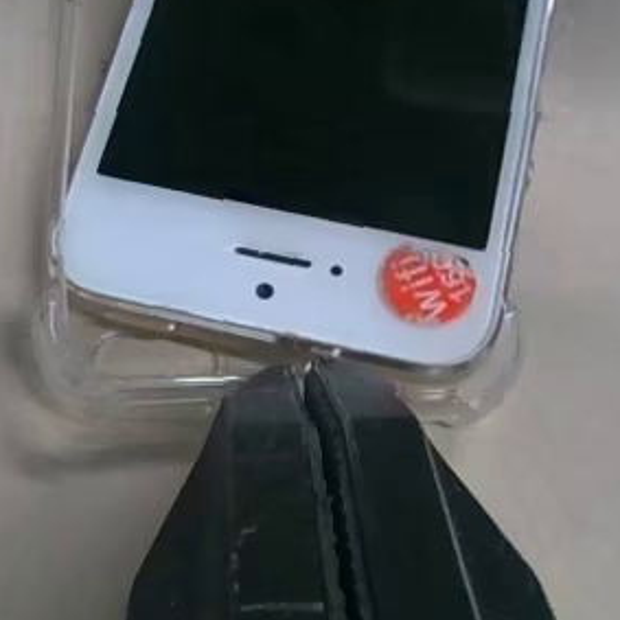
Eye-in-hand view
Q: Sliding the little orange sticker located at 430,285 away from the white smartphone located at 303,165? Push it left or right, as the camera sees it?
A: right
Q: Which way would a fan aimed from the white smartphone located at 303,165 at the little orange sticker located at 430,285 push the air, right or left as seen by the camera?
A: right
